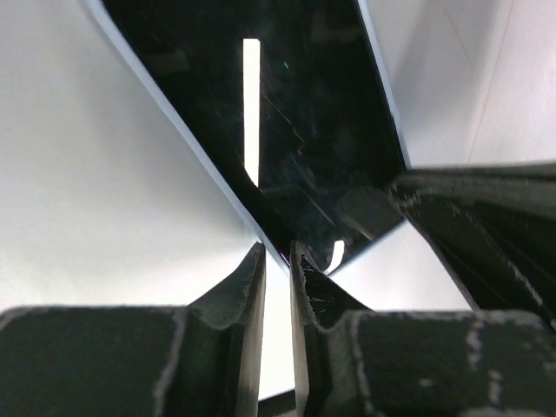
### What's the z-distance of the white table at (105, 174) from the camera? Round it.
Its depth is about 0.12 m.

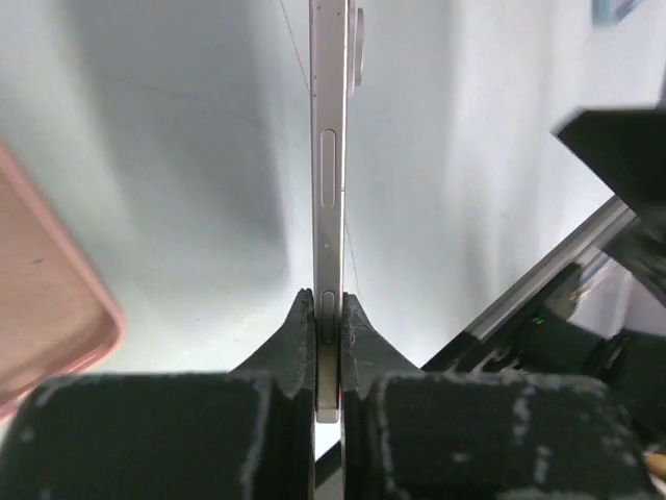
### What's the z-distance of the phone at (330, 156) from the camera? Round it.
Its depth is about 0.09 m.

